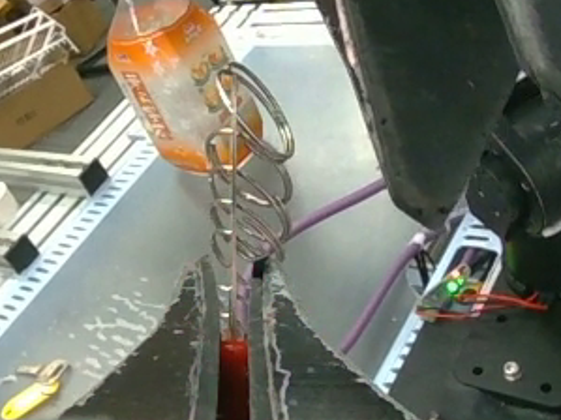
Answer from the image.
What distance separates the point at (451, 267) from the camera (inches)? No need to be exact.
22 inches from the camera.
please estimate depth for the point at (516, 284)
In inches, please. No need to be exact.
Around 20 inches.
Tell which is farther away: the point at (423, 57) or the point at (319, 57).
That would be the point at (319, 57).
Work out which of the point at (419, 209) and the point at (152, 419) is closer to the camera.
Should be the point at (152, 419).
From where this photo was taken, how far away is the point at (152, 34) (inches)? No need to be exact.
Approximately 25 inches.
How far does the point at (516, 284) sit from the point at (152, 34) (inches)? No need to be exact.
13 inches or so.
